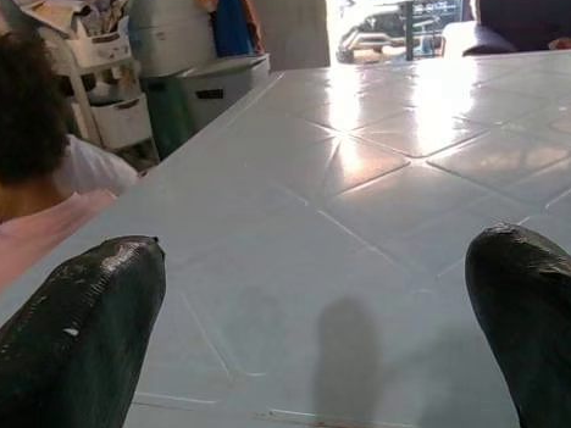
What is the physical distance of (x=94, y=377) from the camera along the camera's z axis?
6.8cm

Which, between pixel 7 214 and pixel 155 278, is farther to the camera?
pixel 7 214

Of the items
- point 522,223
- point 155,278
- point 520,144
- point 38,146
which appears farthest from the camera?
point 38,146

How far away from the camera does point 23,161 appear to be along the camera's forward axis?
62.2 centimetres

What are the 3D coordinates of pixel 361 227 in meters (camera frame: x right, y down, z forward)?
(0.048, 0.009, 0.313)

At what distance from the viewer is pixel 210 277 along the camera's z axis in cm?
27.7

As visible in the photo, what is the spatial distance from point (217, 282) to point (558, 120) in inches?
14.82

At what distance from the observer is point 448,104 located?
0.57 metres

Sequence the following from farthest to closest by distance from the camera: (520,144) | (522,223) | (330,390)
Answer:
1. (520,144)
2. (522,223)
3. (330,390)

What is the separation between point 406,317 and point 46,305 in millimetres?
182

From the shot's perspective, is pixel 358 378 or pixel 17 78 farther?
pixel 17 78

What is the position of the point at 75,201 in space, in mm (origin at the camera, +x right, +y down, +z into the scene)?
(-289, -16, 685)

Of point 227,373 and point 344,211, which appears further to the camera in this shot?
point 344,211

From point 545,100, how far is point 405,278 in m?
0.39

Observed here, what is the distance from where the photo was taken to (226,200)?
38.2 cm

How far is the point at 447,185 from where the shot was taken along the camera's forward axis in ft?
1.17

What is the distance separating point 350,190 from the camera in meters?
0.37

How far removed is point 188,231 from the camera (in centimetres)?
33.8

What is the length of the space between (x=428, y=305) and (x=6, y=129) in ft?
1.84

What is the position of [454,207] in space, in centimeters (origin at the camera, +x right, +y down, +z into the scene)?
(11.0, -0.4, 32.4)

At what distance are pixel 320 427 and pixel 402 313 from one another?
0.07 metres

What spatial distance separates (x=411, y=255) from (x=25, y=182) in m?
0.54

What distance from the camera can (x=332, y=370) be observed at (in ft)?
0.65
